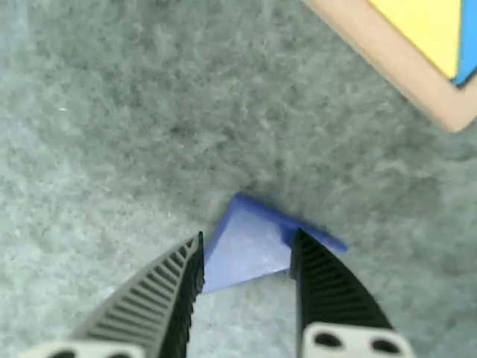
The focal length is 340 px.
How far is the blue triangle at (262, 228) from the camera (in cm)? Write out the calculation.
Physical size ≈ 2.9 cm
Endpoints: (254, 198), (275, 272)
Size in the image = √((275 − 254)² + (272 − 198)²) = 77 px
Distance = focal length × physical size ÷ size in the image = 340 × 2.9 ÷ 77 = 12.8 cm
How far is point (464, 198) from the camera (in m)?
0.124
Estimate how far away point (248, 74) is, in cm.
10.9
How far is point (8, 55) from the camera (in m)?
0.110
